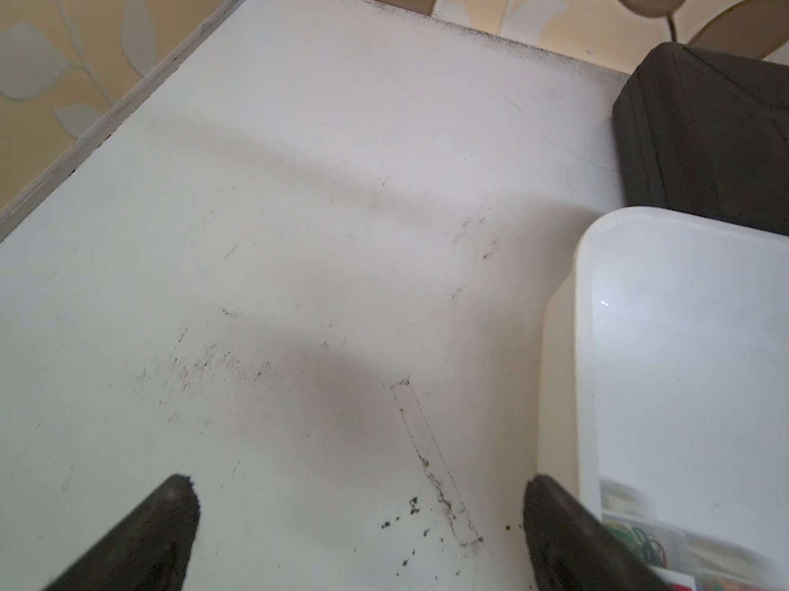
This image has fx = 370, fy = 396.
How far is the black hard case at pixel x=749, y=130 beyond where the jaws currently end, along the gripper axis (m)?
0.205
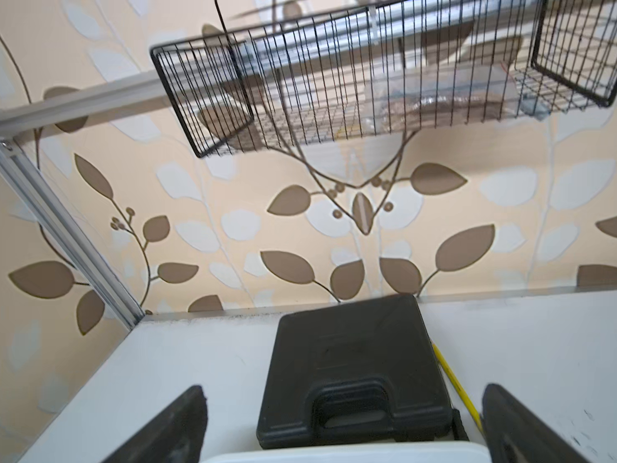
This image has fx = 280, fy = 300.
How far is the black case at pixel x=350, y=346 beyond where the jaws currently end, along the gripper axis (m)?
0.231
